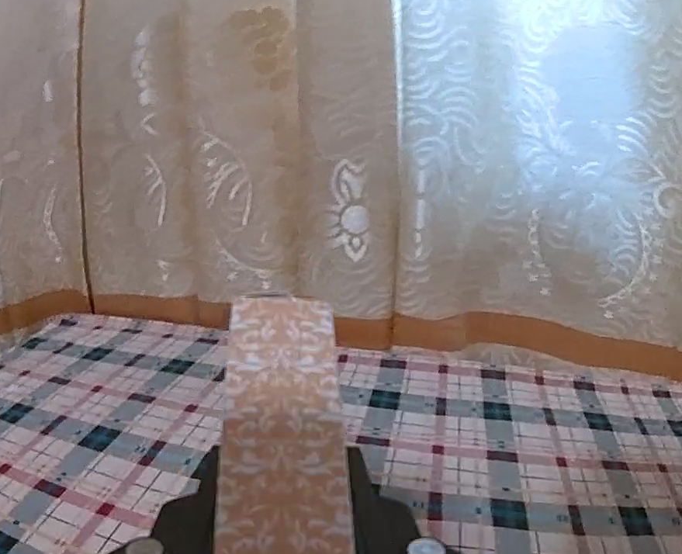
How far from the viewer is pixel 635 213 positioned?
1.114 ft

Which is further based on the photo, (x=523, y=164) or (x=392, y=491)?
(x=523, y=164)

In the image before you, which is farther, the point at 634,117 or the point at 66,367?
the point at 66,367

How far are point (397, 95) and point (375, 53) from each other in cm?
3.6

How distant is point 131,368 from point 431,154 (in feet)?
0.959

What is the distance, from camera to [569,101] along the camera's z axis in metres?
0.348

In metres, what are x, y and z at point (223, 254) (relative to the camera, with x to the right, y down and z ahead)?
(-0.106, -0.021, 0.419)

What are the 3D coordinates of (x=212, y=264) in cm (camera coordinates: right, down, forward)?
(-11.6, -1.3, 42.3)

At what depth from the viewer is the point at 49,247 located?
0.429 m

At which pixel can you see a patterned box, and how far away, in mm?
[282,472], 84 mm

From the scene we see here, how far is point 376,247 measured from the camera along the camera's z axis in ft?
1.273

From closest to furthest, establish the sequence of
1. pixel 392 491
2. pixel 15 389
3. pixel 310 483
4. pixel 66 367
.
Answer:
pixel 310 483
pixel 392 491
pixel 15 389
pixel 66 367

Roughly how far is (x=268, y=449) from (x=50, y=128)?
1.453 ft

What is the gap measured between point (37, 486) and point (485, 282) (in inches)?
14.81

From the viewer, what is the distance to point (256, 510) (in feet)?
0.252

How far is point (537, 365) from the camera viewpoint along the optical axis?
0.396 metres

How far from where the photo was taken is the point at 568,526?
0.692 feet

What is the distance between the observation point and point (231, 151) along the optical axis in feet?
1.269
